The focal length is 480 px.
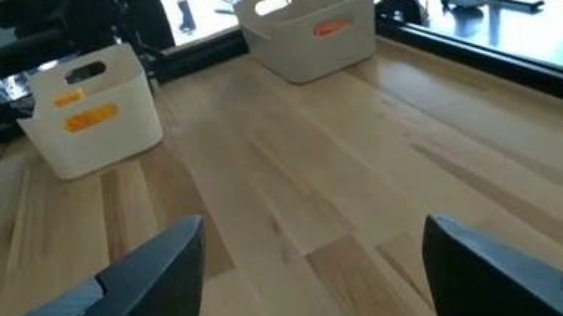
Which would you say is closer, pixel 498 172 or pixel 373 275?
pixel 373 275

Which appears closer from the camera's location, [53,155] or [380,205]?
[380,205]

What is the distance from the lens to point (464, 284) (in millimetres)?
88

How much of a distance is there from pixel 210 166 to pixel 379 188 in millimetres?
173

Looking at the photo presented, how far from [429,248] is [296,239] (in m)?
0.248

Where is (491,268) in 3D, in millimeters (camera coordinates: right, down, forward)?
(35, 18, 80)

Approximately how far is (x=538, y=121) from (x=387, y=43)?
0.899ft

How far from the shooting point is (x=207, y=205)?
41.1cm

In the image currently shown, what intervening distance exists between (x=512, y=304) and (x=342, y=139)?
38.3cm

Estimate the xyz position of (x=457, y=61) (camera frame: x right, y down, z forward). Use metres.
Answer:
(0.197, -0.109, 0.538)

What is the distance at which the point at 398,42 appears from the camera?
633 millimetres

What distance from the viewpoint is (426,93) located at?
49.4cm

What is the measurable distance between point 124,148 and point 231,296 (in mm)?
267

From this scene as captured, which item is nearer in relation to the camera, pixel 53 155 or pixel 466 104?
pixel 466 104

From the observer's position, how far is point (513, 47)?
2540mm

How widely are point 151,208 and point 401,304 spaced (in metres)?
0.241

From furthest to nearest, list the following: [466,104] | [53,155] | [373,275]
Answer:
[53,155]
[466,104]
[373,275]

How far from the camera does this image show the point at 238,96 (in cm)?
60.7

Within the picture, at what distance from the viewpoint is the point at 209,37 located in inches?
30.12

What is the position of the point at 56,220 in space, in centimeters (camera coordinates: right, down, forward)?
(-21.3, 6.0, 44.9)

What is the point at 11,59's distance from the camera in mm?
948

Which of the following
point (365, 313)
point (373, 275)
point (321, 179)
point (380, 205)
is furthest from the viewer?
point (321, 179)

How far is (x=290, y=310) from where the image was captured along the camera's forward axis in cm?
29.3
